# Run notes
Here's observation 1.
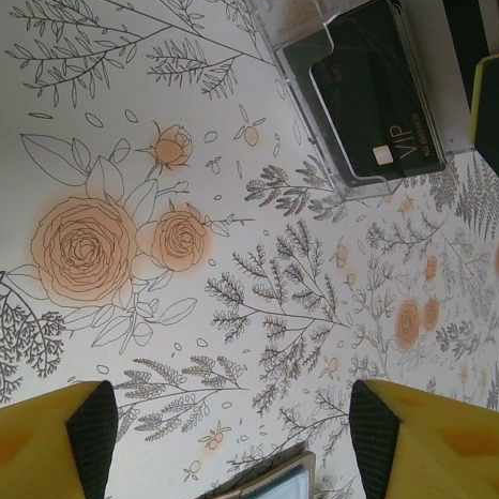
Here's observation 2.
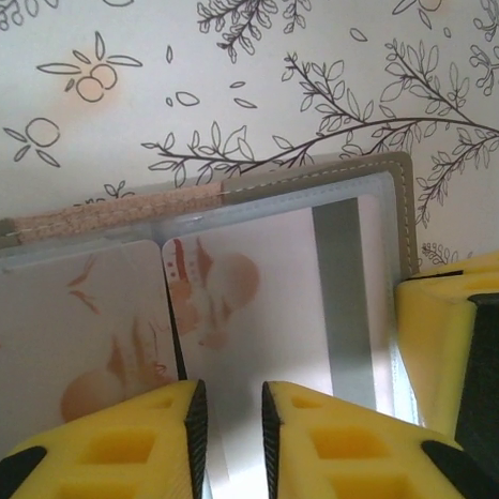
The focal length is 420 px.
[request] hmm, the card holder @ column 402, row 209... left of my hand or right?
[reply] Right.
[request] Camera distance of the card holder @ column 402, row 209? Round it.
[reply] 12 cm.
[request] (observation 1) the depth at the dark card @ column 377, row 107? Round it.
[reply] 19 cm.
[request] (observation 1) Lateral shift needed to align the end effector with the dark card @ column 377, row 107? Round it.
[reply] Right: 7 cm.
